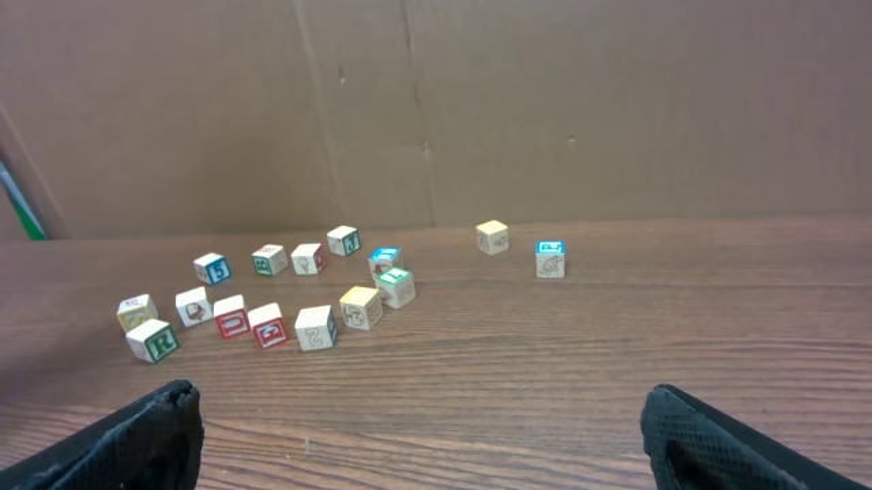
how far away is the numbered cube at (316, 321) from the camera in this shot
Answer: 41.4 cm
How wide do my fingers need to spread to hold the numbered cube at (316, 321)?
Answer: 3.6 cm
